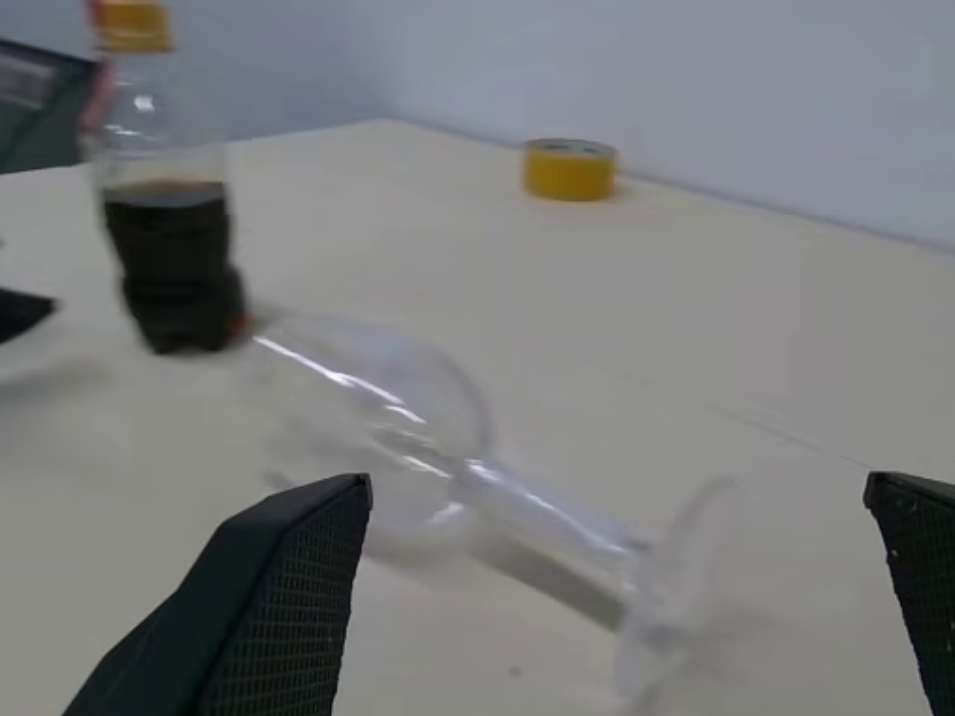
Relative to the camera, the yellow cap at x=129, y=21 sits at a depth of 31.2 cm.
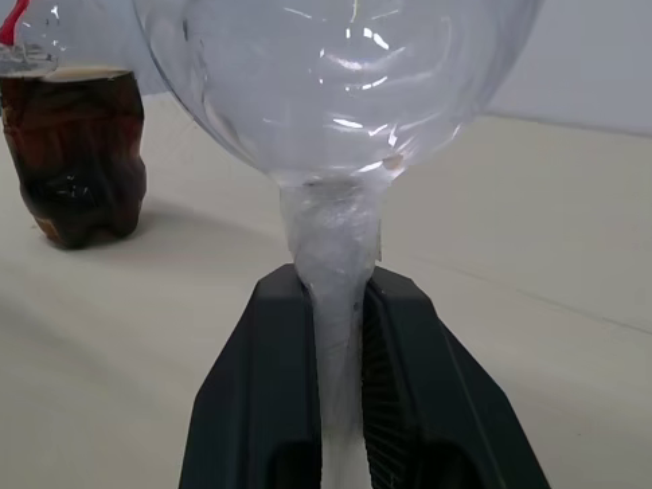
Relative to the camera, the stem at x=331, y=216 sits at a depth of 8.5 cm.
